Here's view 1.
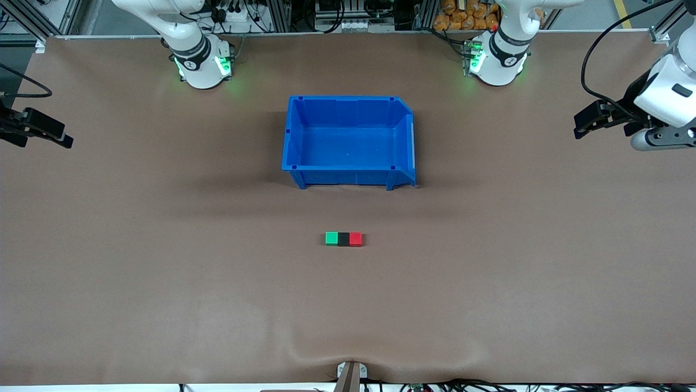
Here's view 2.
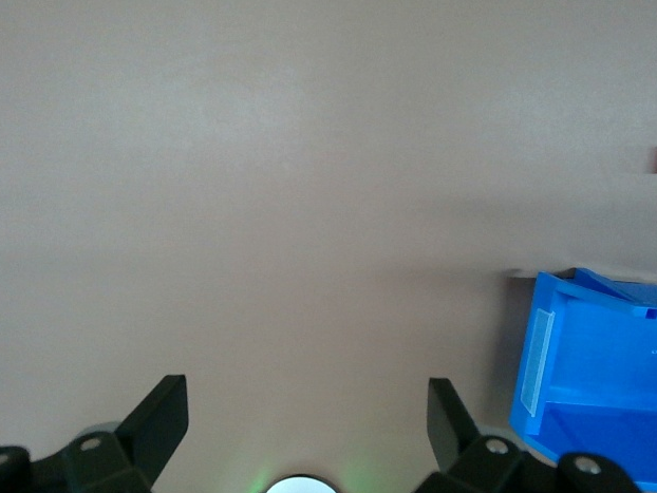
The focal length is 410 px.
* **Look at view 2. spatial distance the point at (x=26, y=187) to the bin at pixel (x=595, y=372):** 87.1 centimeters.
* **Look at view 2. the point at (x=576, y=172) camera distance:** 53.4 centimeters.
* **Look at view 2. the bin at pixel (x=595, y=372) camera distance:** 58.5 centimeters.
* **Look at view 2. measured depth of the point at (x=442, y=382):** 14.4 centimeters.
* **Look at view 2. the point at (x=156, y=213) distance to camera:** 59.0 centimeters.
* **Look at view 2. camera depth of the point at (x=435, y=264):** 57.5 centimeters.
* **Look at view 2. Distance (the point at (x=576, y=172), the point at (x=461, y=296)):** 22.4 centimeters.
